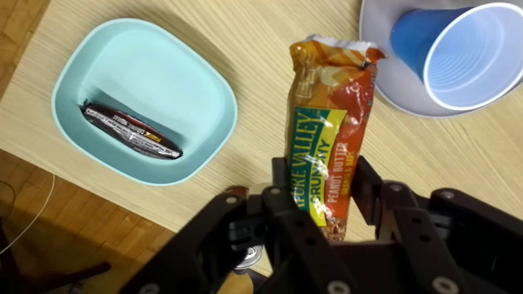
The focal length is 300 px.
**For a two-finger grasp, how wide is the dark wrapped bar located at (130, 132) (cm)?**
3

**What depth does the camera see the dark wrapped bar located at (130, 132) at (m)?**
0.36

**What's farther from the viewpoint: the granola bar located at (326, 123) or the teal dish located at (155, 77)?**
teal dish

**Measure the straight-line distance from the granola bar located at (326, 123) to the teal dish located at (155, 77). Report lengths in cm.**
28

